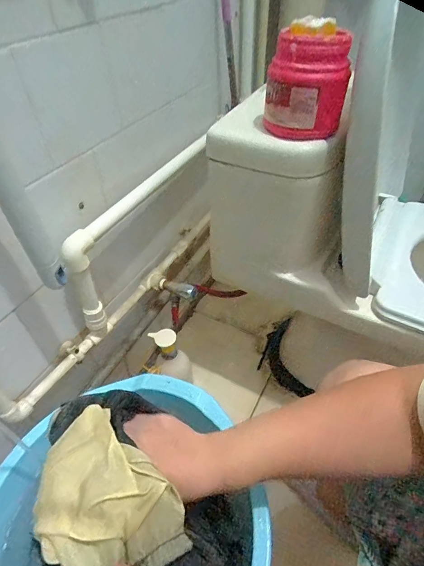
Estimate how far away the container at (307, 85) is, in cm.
43.3
